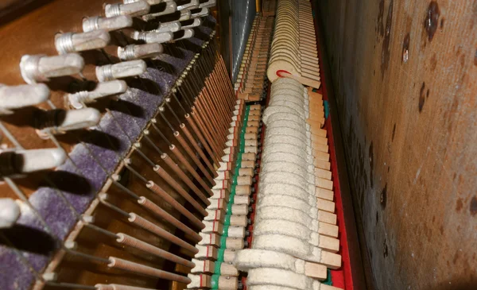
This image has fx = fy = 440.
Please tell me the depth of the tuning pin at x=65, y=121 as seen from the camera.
21.3 cm
